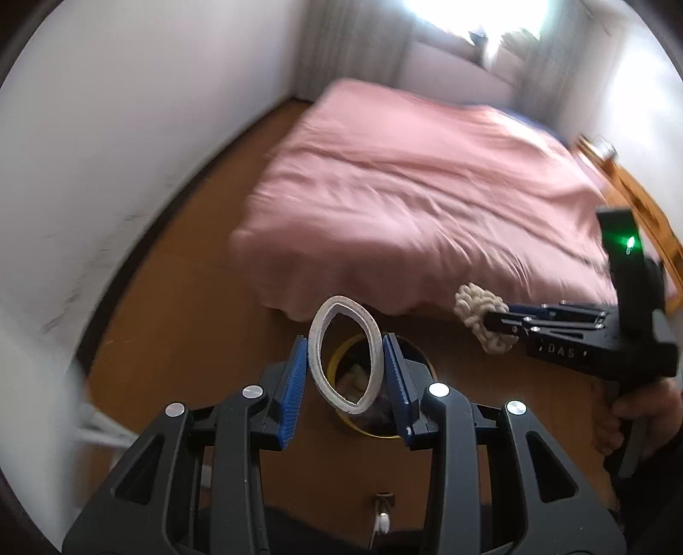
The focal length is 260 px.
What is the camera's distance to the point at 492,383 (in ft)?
2.704

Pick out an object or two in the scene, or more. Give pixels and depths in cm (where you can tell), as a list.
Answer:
- white ring (345, 354)
- bin (421, 354): 58.3 cm

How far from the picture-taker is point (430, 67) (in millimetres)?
1910

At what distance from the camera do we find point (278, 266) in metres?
0.498

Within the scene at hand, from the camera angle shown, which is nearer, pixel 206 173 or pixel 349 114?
pixel 349 114

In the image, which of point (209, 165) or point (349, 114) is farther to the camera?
point (209, 165)

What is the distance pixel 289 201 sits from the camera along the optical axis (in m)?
0.524

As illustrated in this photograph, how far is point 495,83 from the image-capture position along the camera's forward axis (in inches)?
73.71

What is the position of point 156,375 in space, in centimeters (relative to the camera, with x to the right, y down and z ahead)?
(-57.6, 30.5, 62.2)

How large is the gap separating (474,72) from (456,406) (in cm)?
309.4

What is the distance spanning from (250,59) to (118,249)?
4.403ft

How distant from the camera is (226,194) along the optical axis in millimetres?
1187

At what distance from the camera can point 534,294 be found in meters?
0.575

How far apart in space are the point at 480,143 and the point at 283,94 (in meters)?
1.800

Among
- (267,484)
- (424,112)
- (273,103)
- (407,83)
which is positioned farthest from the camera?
(407,83)

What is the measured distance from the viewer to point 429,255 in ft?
1.679

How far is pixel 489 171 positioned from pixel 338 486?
1364 mm

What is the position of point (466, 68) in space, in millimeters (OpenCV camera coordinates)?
(1266, -2135, 1835)
